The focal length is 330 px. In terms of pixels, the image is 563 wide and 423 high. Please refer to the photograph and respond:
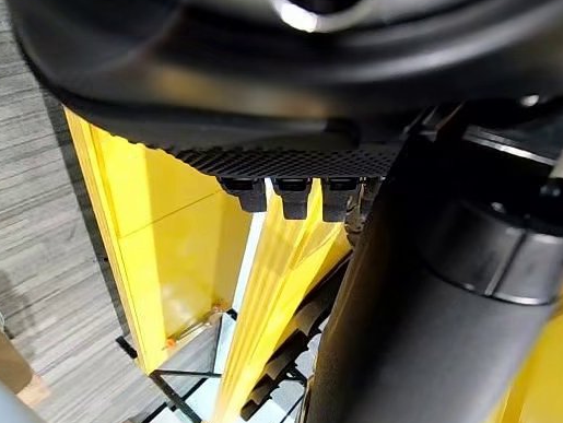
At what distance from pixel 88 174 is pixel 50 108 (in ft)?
0.638

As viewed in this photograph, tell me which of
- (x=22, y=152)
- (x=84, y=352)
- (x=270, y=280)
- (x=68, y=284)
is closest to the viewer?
(x=270, y=280)

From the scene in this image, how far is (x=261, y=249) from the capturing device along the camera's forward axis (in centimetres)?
37.9

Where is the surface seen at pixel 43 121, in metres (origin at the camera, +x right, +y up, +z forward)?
(-0.464, 0.173, 0.729)

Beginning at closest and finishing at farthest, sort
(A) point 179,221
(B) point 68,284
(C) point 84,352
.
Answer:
(A) point 179,221 < (B) point 68,284 < (C) point 84,352

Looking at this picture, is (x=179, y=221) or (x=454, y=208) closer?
(x=454, y=208)

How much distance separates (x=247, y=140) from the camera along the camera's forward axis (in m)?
0.062

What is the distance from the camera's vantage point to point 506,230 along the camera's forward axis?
0.141 ft

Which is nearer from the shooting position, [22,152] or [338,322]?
[338,322]

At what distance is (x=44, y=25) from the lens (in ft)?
0.162

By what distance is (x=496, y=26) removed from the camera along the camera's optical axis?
0.038m

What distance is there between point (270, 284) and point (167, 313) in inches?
33.25

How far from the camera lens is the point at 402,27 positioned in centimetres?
4.0

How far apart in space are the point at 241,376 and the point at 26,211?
599 mm

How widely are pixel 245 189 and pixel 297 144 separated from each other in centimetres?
7.9

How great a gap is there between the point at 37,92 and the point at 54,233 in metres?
0.353

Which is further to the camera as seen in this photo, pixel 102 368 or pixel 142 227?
pixel 102 368

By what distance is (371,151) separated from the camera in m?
0.075

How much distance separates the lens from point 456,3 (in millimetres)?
38

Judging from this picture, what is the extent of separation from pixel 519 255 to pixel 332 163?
0.173 feet

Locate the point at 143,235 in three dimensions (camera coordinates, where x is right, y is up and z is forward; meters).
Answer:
(-0.313, -0.057, 0.803)

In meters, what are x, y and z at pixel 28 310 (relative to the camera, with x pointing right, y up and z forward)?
(-0.680, -0.273, 0.962)

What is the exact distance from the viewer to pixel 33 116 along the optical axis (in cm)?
70.6
